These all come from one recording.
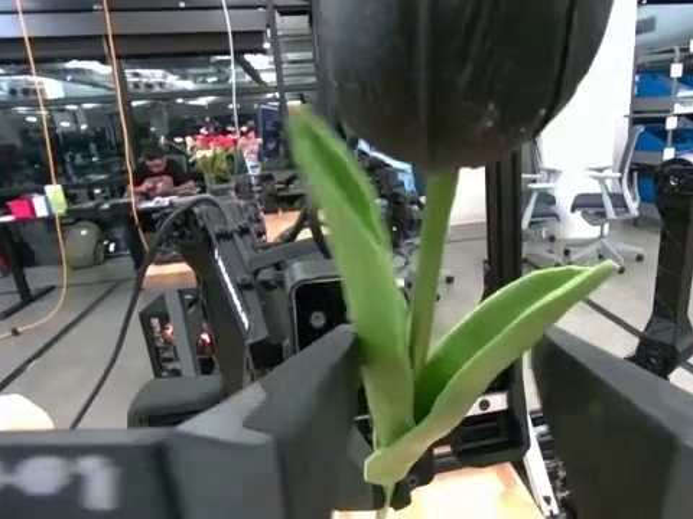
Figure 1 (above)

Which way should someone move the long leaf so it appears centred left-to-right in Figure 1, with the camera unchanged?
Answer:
left
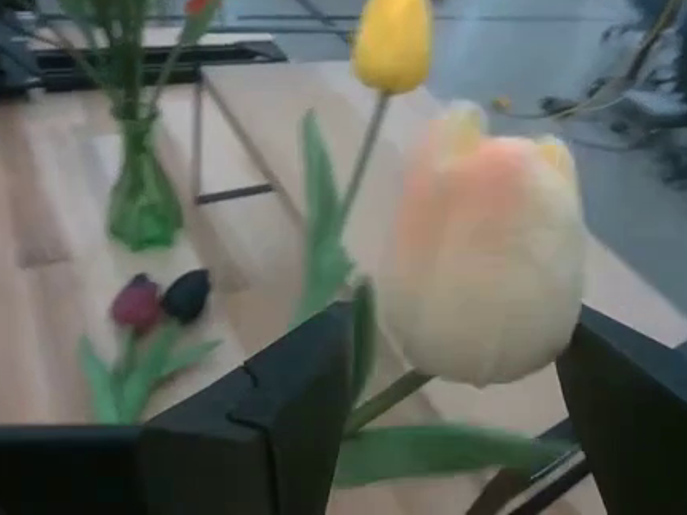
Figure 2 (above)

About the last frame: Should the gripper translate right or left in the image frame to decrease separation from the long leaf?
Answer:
left
